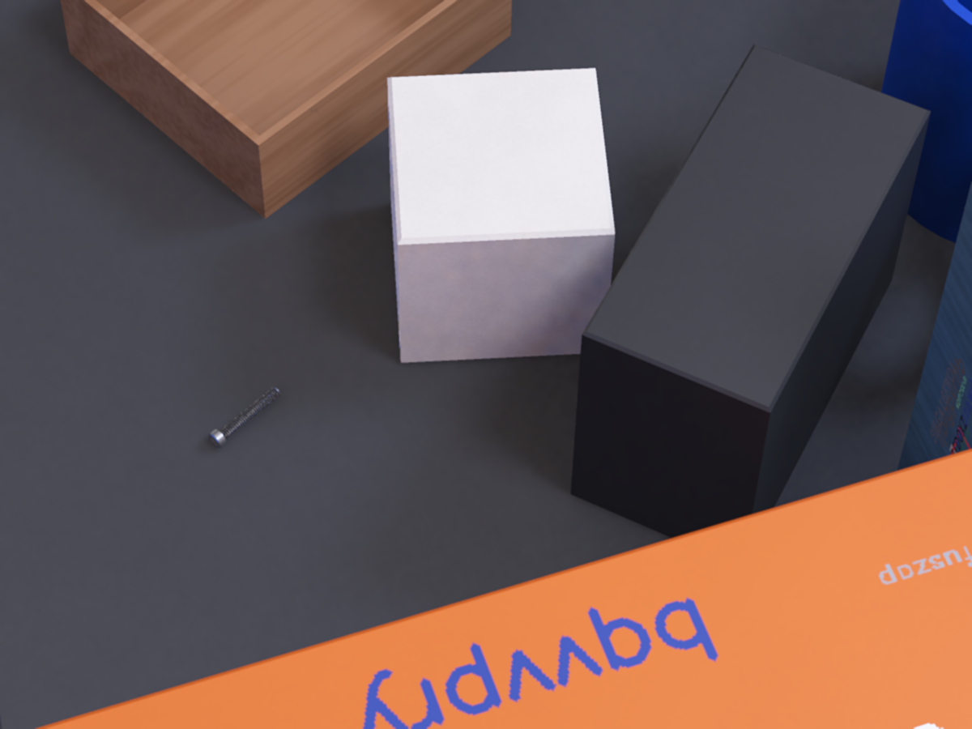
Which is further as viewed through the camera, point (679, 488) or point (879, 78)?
point (879, 78)

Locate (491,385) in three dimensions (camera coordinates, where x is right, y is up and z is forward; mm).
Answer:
(1, -6, 693)

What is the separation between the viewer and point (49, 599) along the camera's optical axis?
25.85 inches

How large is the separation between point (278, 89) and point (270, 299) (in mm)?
70

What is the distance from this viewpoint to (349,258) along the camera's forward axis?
716 mm

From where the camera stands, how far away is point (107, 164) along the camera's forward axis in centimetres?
73.3

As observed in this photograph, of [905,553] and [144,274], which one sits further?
[144,274]

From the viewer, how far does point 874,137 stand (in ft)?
2.129

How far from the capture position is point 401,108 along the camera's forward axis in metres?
0.676

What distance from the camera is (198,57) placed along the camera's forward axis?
0.751 metres

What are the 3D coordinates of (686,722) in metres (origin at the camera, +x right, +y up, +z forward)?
(0.023, -0.042, 0.312)

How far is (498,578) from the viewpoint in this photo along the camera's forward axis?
2.169 ft

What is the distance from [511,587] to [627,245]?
0.403m

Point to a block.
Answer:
[498, 212]

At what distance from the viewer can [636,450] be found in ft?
2.112

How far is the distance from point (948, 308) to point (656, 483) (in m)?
0.101

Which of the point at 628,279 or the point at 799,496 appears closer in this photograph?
the point at 628,279

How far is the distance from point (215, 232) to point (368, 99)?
5.5 centimetres
